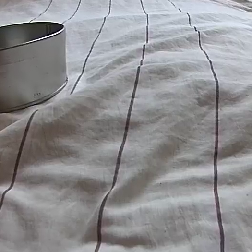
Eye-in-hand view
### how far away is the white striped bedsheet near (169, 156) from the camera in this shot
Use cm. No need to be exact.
16

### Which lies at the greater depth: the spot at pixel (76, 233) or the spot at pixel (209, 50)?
spot at pixel (209, 50)

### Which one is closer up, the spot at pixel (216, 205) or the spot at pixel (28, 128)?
spot at pixel (216, 205)

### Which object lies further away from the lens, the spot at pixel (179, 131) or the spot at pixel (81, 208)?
spot at pixel (179, 131)

